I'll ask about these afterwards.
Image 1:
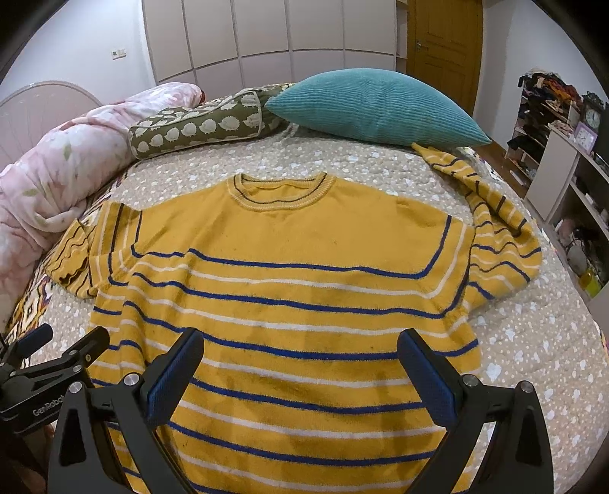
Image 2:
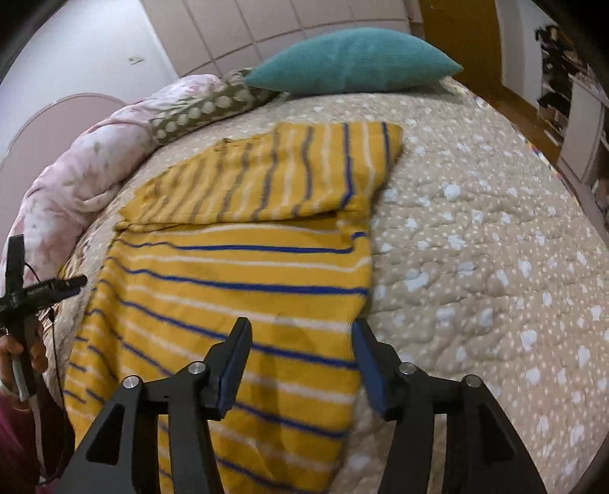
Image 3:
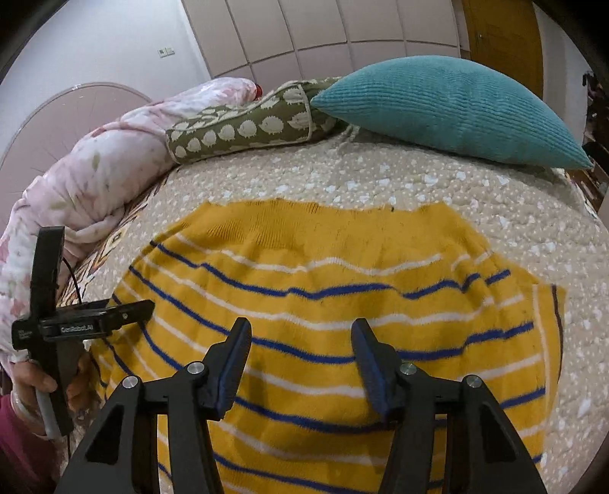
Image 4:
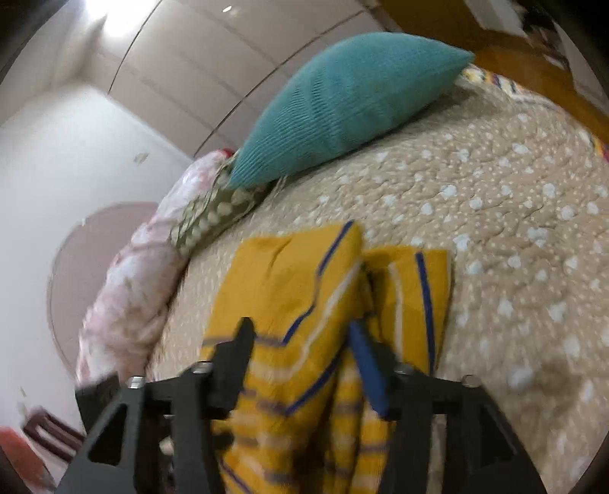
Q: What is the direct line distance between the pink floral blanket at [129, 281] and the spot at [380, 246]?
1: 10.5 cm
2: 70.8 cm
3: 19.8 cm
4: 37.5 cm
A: 2: 70.8 cm
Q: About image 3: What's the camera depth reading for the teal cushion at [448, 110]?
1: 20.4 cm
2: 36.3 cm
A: 1: 20.4 cm
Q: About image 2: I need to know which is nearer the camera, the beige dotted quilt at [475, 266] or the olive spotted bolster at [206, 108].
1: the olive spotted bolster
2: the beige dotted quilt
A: 2: the beige dotted quilt
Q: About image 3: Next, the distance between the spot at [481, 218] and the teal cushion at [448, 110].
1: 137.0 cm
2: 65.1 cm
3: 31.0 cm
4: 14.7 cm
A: 4: 14.7 cm
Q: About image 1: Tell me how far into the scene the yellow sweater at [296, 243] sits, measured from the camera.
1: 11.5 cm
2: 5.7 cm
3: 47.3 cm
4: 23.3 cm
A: 4: 23.3 cm
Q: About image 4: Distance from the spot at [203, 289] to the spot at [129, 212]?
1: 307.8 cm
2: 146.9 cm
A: 2: 146.9 cm
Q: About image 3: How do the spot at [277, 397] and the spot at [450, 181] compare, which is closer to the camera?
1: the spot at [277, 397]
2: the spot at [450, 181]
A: 1: the spot at [277, 397]
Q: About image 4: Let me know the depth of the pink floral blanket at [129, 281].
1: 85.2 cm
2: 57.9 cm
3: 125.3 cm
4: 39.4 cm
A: 2: 57.9 cm
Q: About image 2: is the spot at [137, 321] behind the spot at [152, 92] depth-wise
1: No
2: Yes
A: 1: No
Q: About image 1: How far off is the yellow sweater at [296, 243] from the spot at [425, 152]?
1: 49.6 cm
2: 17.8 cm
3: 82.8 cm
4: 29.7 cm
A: 4: 29.7 cm
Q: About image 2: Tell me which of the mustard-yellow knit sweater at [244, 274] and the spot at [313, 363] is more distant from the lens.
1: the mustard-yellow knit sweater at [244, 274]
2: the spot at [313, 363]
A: 1: the mustard-yellow knit sweater at [244, 274]
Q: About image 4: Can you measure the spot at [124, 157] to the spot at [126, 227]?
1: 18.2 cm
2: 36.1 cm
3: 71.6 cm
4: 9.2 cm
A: 3: 71.6 cm
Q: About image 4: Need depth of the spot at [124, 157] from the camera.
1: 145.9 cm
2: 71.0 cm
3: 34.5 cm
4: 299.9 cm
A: 1: 145.9 cm
